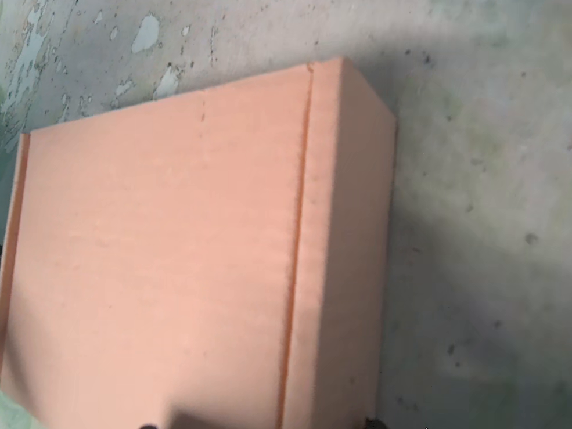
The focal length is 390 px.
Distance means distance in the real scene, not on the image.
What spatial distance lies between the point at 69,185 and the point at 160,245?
5.8 centimetres

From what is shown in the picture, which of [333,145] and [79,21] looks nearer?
[333,145]

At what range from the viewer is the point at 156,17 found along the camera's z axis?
0.189 m

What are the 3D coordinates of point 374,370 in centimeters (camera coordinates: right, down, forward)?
(2.2, 3.8, 10.4)

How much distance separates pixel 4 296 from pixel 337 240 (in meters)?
0.149

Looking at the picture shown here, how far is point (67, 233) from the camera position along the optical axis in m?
0.134

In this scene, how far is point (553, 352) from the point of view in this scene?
0.294ft

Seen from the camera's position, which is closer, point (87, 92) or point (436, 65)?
point (436, 65)

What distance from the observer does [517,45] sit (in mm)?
101

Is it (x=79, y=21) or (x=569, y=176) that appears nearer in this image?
(x=569, y=176)

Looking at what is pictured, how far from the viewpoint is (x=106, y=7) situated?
0.718 ft

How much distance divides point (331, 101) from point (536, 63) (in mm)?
53

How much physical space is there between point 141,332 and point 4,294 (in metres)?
0.093

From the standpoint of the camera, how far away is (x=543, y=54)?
0.097 m

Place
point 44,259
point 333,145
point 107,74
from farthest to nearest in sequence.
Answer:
point 107,74 → point 44,259 → point 333,145

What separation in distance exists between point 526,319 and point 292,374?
0.055 m

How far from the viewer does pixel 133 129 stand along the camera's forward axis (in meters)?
0.118

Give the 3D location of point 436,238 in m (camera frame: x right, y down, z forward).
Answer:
(0.038, 0.006, 0.105)

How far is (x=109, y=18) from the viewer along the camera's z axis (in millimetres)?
215

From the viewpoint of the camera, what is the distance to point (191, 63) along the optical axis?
0.170 metres

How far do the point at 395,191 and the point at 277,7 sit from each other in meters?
0.080

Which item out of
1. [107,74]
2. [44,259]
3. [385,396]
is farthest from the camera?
[107,74]

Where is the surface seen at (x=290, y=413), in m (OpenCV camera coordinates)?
(0.001, 0.037, 0.078)
